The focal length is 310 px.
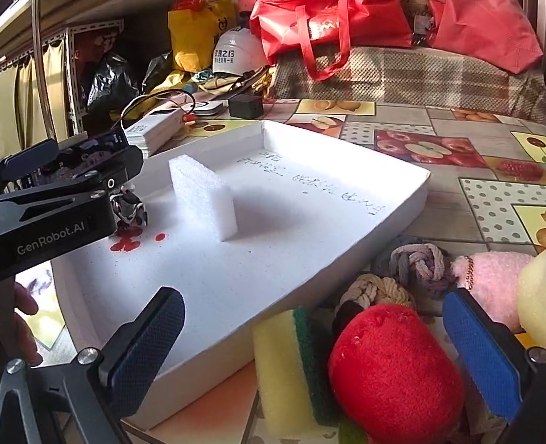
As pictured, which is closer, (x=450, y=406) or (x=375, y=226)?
(x=450, y=406)

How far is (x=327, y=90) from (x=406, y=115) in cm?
27.0

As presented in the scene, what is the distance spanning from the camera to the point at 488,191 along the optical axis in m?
0.288

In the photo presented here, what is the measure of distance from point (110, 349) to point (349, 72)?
0.753m

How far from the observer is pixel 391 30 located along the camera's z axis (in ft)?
1.954

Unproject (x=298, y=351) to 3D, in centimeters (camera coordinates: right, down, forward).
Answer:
(0.9, 5.5, 12.3)

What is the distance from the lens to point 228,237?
0.854ft

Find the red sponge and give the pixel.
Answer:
(392, 367)

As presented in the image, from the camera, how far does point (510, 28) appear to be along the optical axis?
42.8 cm

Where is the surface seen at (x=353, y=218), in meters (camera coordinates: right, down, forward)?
(0.072, -0.003, 0.271)

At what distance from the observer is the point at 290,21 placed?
0.644 metres

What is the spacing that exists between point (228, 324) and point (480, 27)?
75.0cm

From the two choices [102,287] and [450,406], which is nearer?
[450,406]

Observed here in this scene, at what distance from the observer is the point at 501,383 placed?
58mm

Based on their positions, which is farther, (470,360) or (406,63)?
(406,63)

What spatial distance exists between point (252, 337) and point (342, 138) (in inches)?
14.32

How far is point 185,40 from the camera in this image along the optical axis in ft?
2.700

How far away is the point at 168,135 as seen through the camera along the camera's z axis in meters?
0.496
